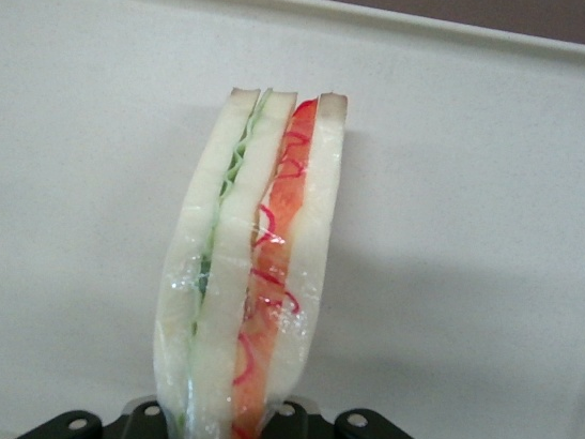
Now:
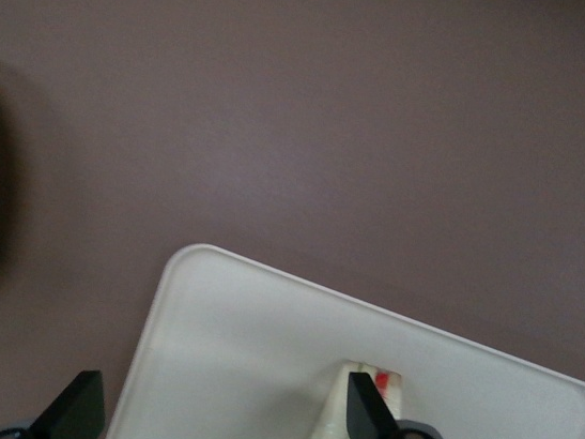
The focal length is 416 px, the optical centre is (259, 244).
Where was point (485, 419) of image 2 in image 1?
[488, 174]
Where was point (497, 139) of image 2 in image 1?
out of view
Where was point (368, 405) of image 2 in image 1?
on the gripper
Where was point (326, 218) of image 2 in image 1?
out of view
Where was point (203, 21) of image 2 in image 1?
out of view
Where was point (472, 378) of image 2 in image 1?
[459, 107]
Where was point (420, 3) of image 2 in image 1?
out of view
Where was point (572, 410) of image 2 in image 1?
out of view
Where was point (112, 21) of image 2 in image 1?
out of view
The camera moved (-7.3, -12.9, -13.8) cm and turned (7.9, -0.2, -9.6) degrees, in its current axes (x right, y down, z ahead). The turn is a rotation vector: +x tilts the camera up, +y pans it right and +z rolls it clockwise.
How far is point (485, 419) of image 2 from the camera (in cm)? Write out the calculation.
Match in image 1: (488, 174)
Lens distortion: small
With the camera's turn undone = (488, 174) rotated by (-7.9, 0.2, 9.6) degrees = (492, 271)
Disparity in y = 271 - 419 = -148 px
Pixels from centre = 271 - 244 = 27 px
Depth = (focal length × move down - pixels from centre × move ahead) / disparity = (416 × (-12.9) - 27 × (-13.8)) / (-148) = (-5366.4 - (-372.6)) / (-148) = -4993.8 / (-148) = 33.7 cm
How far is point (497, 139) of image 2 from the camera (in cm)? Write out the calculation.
Match in image 1: out of view, so can't triangulate
Depth ≈ 33.3 cm
